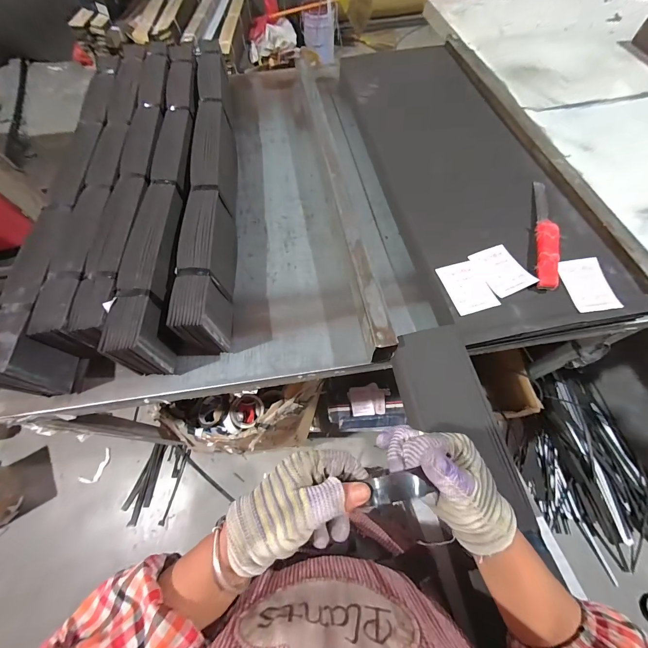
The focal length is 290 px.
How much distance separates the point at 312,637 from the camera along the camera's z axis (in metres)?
0.205

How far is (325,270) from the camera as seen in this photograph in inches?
25.07

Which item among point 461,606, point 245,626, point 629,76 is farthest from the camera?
point 629,76

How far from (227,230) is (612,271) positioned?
0.753 m

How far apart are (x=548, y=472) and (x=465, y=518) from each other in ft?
4.105

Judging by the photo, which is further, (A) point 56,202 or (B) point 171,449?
(B) point 171,449

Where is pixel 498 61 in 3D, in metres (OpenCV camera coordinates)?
(0.610, -0.920, 1.017)

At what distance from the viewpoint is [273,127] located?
2.880ft

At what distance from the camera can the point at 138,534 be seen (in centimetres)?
108.6

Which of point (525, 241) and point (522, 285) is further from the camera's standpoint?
point (525, 241)

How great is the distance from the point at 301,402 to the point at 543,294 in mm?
599

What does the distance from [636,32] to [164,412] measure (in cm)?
198.6

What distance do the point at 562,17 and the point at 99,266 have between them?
1.847 m

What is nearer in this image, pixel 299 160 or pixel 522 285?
pixel 522 285

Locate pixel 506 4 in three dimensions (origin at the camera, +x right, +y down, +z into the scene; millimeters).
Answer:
(705, -1233, 1119)

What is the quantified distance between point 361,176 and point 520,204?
14.99 inches

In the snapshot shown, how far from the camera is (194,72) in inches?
33.12

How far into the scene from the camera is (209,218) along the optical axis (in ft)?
1.877

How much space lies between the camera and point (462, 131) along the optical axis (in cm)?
70.6

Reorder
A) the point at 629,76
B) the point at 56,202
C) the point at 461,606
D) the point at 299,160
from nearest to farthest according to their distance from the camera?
the point at 461,606 → the point at 56,202 → the point at 299,160 → the point at 629,76

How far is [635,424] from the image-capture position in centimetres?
122.9

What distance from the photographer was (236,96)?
960 millimetres

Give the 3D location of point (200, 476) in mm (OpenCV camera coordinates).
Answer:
(-512, 630, 1202)
